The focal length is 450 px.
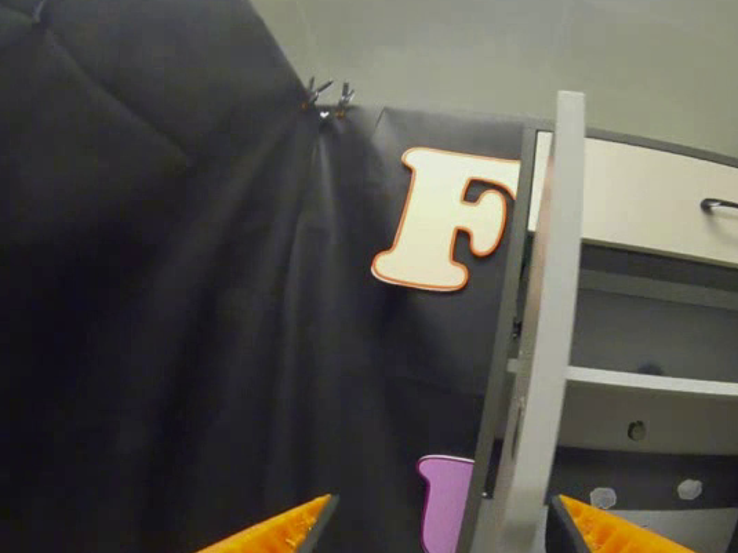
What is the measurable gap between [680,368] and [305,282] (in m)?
0.675

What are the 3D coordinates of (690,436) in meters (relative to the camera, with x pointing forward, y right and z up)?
(0.525, 0.506, -0.291)

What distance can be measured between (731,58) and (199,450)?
2351 mm

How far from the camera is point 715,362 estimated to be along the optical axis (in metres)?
0.542

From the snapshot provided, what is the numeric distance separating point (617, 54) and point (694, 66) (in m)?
0.369

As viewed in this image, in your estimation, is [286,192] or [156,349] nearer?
[156,349]

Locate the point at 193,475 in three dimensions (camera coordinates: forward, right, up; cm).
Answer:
(62.6, -30.8, -35.9)

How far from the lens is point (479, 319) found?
2.373 ft

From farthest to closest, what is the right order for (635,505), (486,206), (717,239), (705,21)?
(705,21) > (486,206) > (635,505) > (717,239)

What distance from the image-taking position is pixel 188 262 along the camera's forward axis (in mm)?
657

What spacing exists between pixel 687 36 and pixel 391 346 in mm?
1839

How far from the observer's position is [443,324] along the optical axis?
740 mm

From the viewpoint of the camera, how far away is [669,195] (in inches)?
16.19

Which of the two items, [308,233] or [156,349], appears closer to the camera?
[156,349]

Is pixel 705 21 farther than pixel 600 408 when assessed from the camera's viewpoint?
Yes

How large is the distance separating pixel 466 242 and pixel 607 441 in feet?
1.511

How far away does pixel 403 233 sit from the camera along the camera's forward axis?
31.58 inches

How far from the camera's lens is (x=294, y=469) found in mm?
704

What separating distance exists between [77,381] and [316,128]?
734mm

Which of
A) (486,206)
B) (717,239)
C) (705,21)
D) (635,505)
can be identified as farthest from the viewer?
(705,21)

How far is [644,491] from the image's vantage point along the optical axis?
0.525 metres

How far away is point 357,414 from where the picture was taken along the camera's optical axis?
724 millimetres

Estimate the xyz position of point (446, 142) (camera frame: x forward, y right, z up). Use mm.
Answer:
(858, 148, 314)
